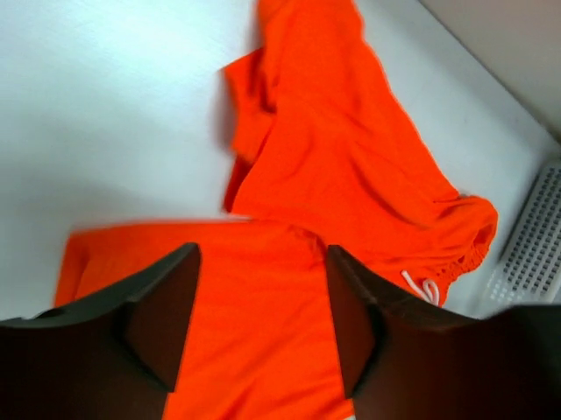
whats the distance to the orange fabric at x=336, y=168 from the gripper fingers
about 8.6 in
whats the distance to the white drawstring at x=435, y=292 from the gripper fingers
about 17.1 in
